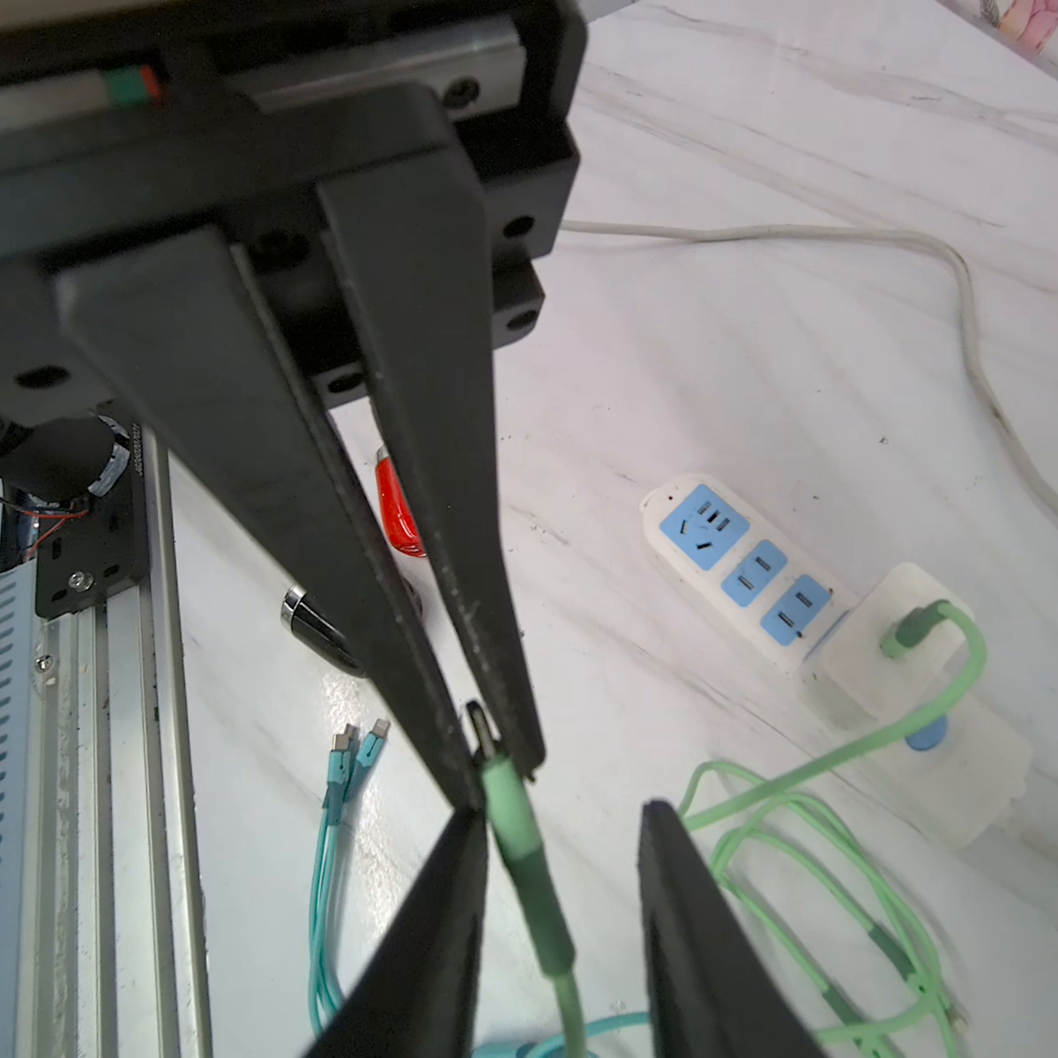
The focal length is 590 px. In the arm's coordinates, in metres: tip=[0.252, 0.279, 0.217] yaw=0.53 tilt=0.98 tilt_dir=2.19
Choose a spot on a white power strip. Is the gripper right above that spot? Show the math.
White power strip: at (954, 780)
Going straight down, the gripper lands at: (624, 857)
Gap right in the picture: about 0.136 m
Gap up in the picture: about 0.026 m
Picture right, in the arm's axes = (cos(yaw), sin(yaw)) = (cos(0.53), sin(0.53)) = (0.863, 0.506)
Picture up, in the arm's axes = (-sin(yaw), cos(yaw)) = (-0.506, 0.863)
Move = gap right * picture right + gap up * picture up = 0.136 * (0.863, 0.506) + 0.026 * (-0.506, 0.863) = (0.104, 0.091) m
New position = tip + move = (0.252, 0.279) + (0.104, 0.091) = (0.356, 0.370) m
Distance to move = sqrt(0.104^2 + 0.091^2) = 0.138 m
Lined up (within 0.02 m)? 0.138 >= 0.02, so no
